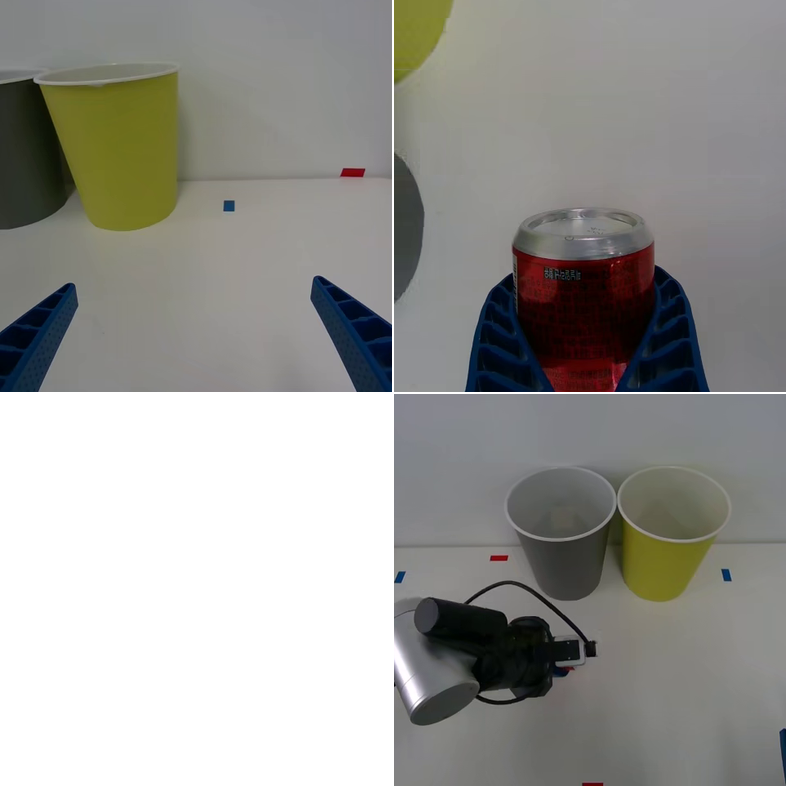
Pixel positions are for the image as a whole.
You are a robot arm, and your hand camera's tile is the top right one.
what's the real distance point (719, 116) to point (702, 0)
(Unit: centimeters) Answer: 7.6 cm or so.
Check: point (706, 114) nearer than 41 cm to camera? Yes or no? Answer: yes
How far from point (722, 24) is point (594, 323), in centimeters? Answer: ~18.4 cm
Looking at this photo, would you say point (594, 323) is nearer to the camera than point (702, 0)? Yes or no? Answer: yes
Tell me the distance from the viewpoint to point (719, 116). (Unit: centimeters) Answer: That's 18.6 cm.
Could you work out the distance between point (669, 192) and point (706, 114), in centimeters? Answer: Estimated: 5.1 cm.
Tell me the distance from the viewpoint to point (669, 192). (Unit: centimeters) Answer: Point (669, 192) sits about 19.4 cm away.
Need depth of point (715, 276) from the camera. (Unit: centimeters) Answer: Approximately 18.3 cm.
